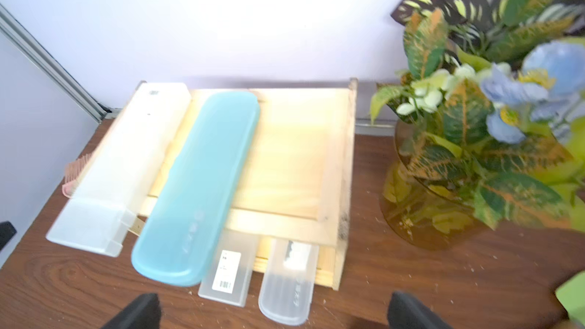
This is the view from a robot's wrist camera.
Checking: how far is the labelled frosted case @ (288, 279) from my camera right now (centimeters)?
37.8
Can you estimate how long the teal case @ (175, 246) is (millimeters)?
222
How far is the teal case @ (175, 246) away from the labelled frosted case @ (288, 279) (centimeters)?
21.5
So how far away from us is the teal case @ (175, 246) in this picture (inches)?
8.8
